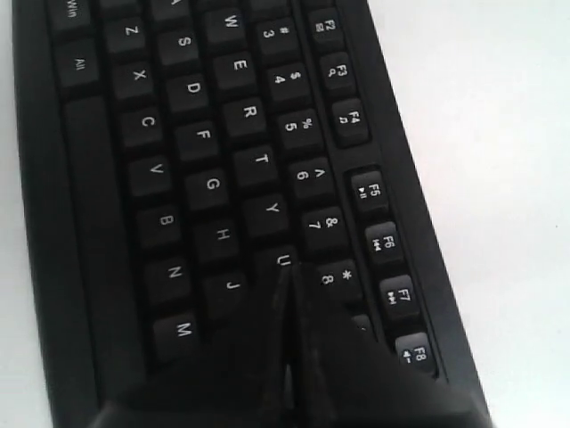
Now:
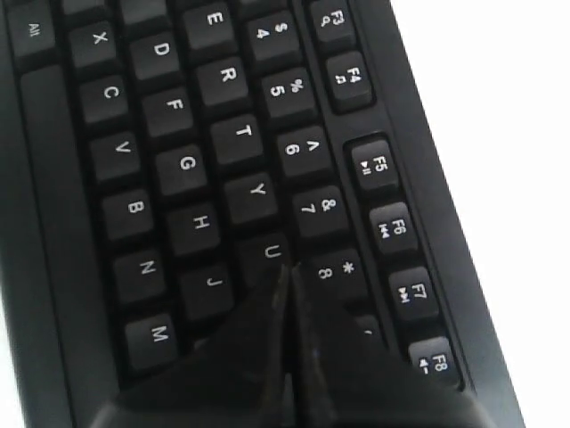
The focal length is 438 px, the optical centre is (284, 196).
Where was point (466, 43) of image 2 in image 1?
[441, 94]
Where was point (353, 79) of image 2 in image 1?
[353, 120]
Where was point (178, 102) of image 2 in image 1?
[206, 132]
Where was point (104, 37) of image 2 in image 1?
[143, 74]
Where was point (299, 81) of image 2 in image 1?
[309, 120]
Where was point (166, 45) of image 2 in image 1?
[197, 85]
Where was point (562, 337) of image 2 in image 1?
[517, 339]
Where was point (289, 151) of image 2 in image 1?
[299, 176]
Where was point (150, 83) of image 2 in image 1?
[182, 115]
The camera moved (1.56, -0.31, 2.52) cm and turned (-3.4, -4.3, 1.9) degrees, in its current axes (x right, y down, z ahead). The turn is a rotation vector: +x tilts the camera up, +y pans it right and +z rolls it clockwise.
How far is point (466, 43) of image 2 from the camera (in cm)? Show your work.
In image 1: (441, 94)
Lens distortion: small
Corrected for the turn = (441, 94) rotated by (3.4, 4.3, -1.9) degrees = (478, 57)
Shift in y = 57 - 43 = 14 px
Pixels from centre = 57 - 196 = -139 px
Depth = (focal length * move down - pixels from centre * move ahead) / shift = (438 * (-0.31) - (-139) * 2.52) / 14 = (-135.78 - (-350.28)) / 14 = 214.5 / 14 = 15.3 cm
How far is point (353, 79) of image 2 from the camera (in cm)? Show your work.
In image 1: (353, 120)
Lens distortion: small
Corrected for the turn = (353, 120) rotated by (3.4, 4.3, -1.9) degrees = (385, 89)
Shift in x = 385 - 353 = 32 px
Pixels from centre = 385 - 284 = 101 px
Depth = (focal length * move right - pixels from centre * move ahead) / shift = (438 * 1.56 - 101 * 2.52) / 32 = (683.28 - 254.52) / 32 = 428.76 / 32 = 13.4 cm
